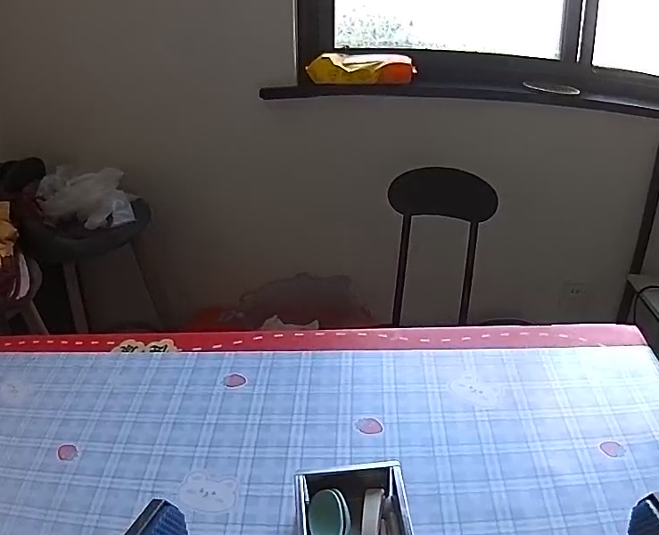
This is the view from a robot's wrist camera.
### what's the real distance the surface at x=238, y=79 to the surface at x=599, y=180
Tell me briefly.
Straight line: 0.97 m.

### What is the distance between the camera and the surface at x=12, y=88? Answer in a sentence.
The depth is 1.27 m.

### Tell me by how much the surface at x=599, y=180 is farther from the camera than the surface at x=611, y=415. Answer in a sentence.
My estimate is 0.79 m.

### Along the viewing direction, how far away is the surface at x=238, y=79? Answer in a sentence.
The camera is 1.28 m from the surface at x=238, y=79.

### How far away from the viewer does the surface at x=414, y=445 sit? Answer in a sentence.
The camera is 0.55 m from the surface at x=414, y=445.

